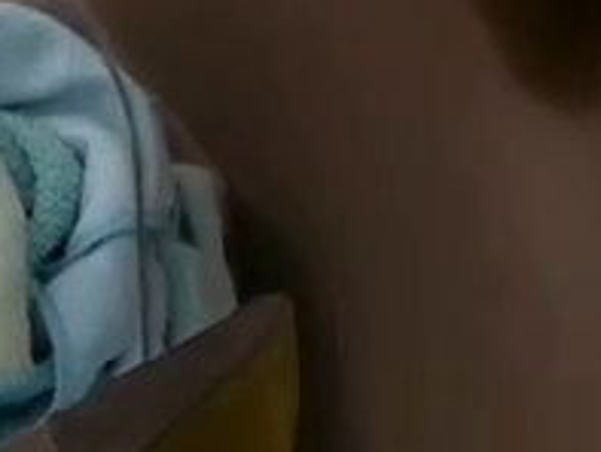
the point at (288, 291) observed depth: 15.6in.
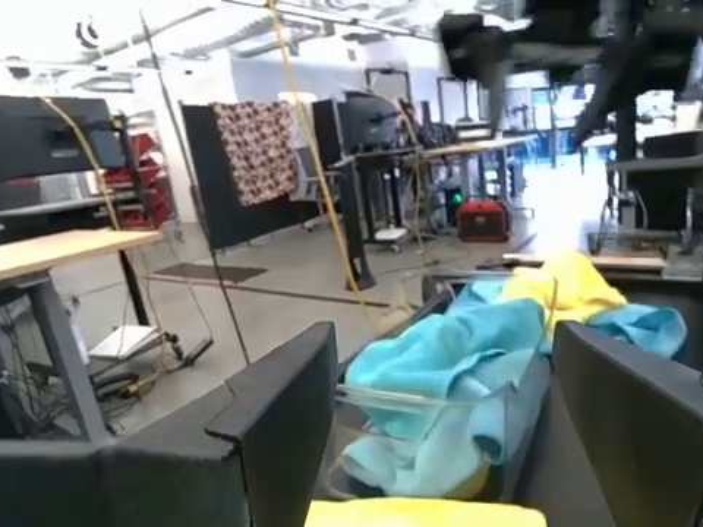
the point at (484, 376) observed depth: 13.6in.
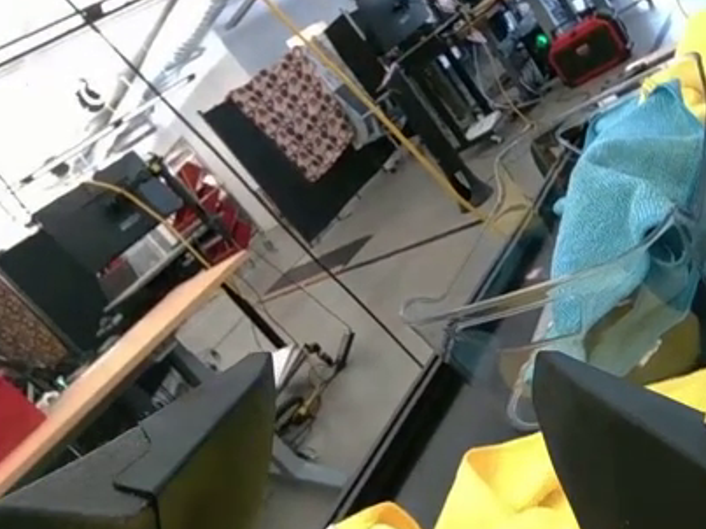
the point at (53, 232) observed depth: 88.5in.
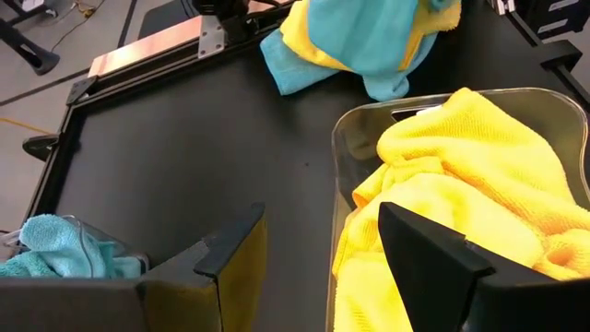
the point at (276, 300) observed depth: 11.7in.
